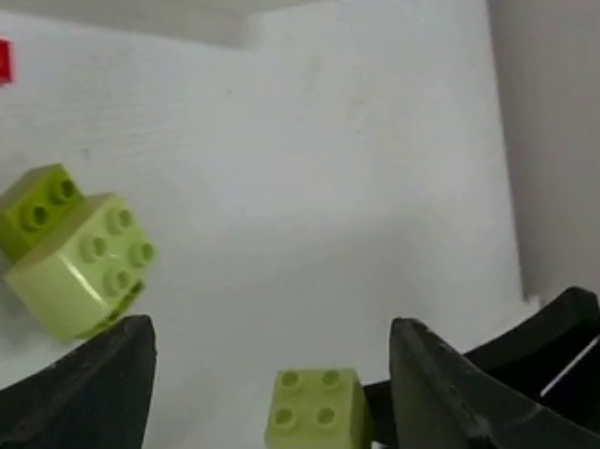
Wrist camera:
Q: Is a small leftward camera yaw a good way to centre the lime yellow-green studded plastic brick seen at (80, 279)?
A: yes
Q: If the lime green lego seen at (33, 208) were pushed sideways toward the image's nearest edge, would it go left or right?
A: left
